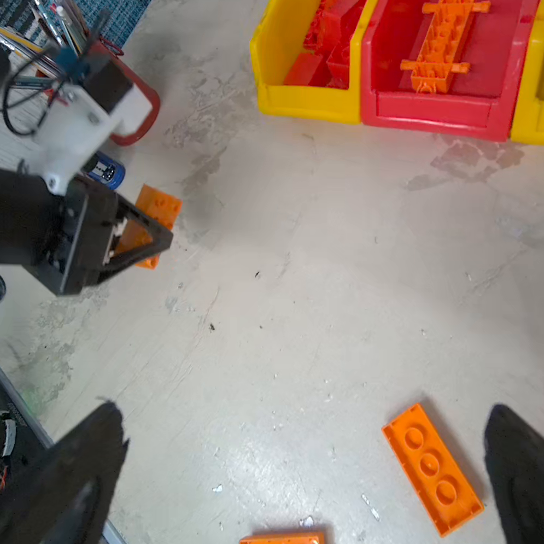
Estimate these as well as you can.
Prompt: The small orange lego at pixel (436,68) - up or down from the gripper axis in the wrist image?
Response: Up

Prompt: How much approach distance remains between the fingertips and the orange brick at pixel (154,203)? A rough figure will do.
Response: 9 inches

Prompt: Would a 6.3 inches advance of the TCP along its approach vector fall short of the small orange lego at pixel (436,68)?
Response: Yes

Prompt: Figure out whether the orange brick at pixel (154,203) lies left or right of the hand.
Response: Left

Prompt: The gripper needs to line up with the small orange lego at pixel (436,68); what side-to-side move does that take? A rough figure will do.
Response: Right by 5 inches

